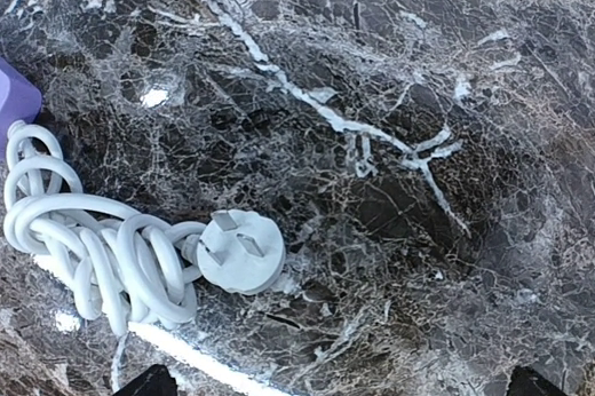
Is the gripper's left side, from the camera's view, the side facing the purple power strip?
yes
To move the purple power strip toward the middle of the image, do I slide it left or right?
right
